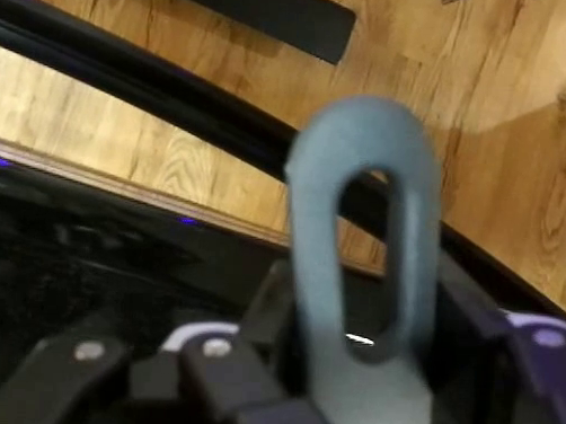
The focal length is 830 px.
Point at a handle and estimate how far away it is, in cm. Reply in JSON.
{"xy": [370, 421], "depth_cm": 15.5}
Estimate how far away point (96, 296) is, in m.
0.270
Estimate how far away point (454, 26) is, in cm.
130.5
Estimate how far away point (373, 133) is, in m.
0.147
